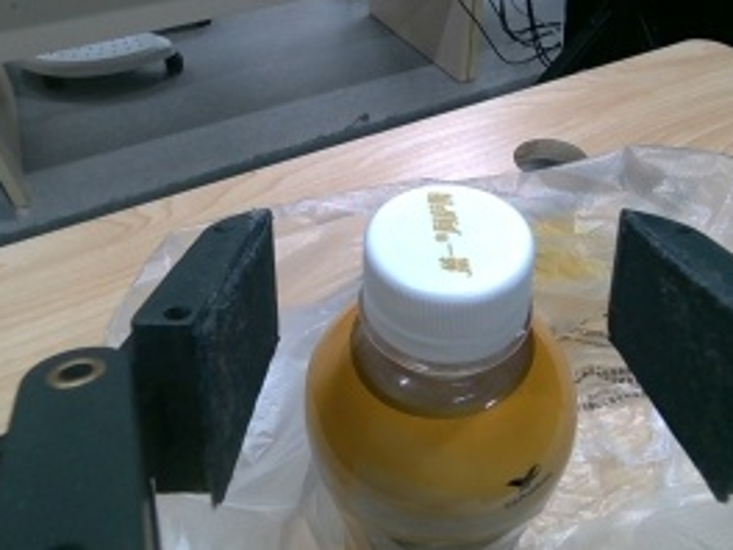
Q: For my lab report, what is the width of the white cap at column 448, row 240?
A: It measures about 2.7 cm.
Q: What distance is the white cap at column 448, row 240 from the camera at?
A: Close to 10.2 cm.
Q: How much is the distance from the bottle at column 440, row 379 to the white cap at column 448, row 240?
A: Approximately 2.5 cm.
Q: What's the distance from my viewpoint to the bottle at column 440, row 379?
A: The camera is 10.5 cm from the bottle at column 440, row 379.
